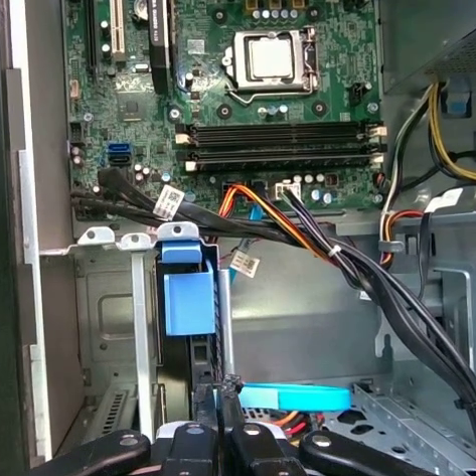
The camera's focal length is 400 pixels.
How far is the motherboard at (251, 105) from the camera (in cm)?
31.4
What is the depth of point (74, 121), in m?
0.30
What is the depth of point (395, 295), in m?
0.23
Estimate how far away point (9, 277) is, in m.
0.15
